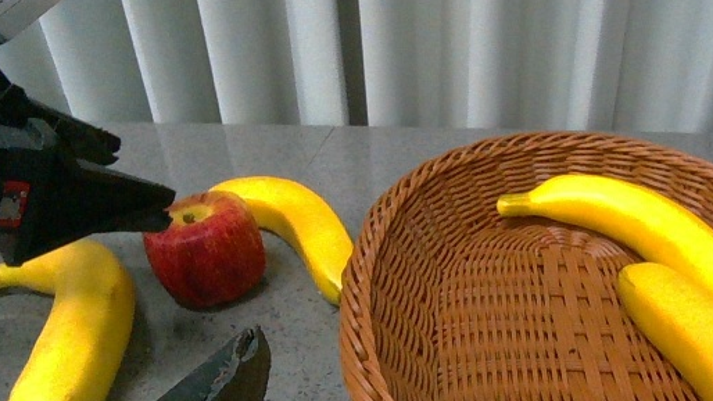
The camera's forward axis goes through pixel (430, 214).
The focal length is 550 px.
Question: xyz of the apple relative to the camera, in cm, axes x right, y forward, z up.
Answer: -13.0, 32.4, -2.5

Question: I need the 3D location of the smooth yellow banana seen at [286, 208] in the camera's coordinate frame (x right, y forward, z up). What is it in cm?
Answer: -10.1, 38.7, 0.4

